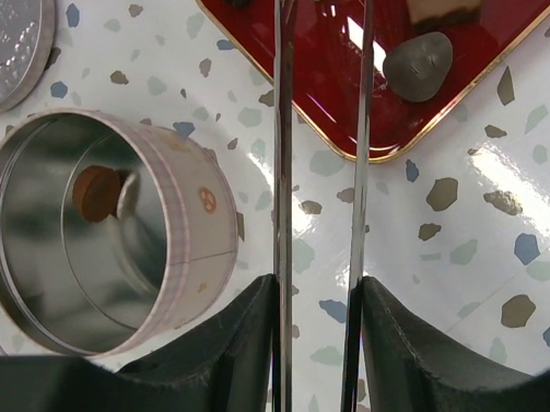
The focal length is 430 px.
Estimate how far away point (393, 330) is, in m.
0.095
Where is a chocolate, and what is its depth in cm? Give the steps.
Pixel: (416, 67)
Edges: (388, 82), (452, 55)
Size in pixels = √((452 - 388)² + (82 - 55)²) = 69 px
Real size ≈ 3.1 cm
Depth = focal length · real size / size in pixels = 430 · 3.1 / 69 = 19.3 cm
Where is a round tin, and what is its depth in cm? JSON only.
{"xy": [88, 287], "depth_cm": 29.3}
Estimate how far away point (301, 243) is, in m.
0.253
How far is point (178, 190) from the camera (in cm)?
21.5
